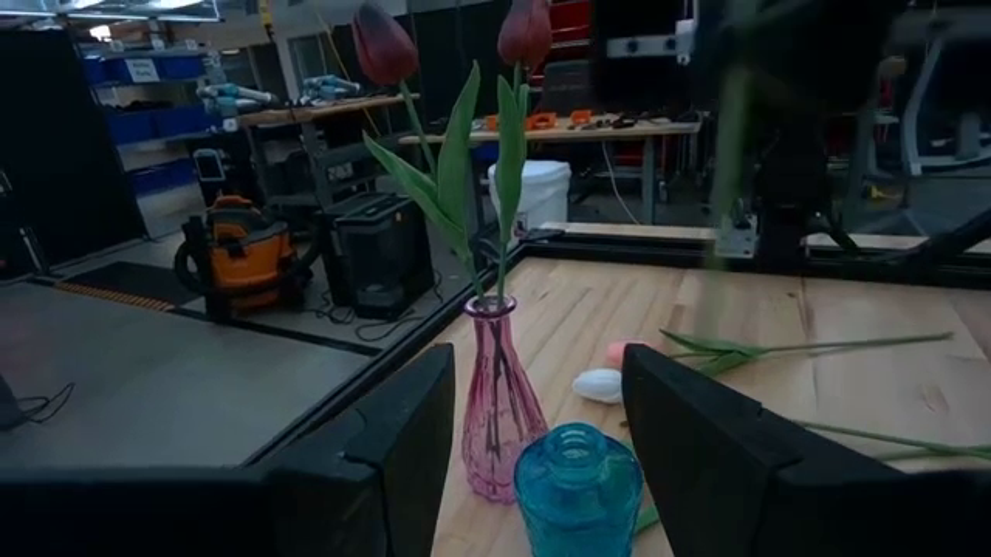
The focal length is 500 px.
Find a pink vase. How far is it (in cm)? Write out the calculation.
Pixel: (504, 416)
Edges: (467, 399), (535, 400)
Span in pixels = √((535 − 467)² + (400 − 399)²) = 68 px
True span ≈ 4.8 cm
Distance = focal length × true span ÷ span in pixels = 500 × 4.8 ÷ 68 = 35.3 cm
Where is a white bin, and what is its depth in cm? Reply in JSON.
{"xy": [545, 172], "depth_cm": 254.9}
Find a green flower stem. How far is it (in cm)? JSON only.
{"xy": [962, 451], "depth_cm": 34.7}
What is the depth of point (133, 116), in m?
3.928
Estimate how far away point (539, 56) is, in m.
0.313
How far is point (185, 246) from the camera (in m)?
2.726
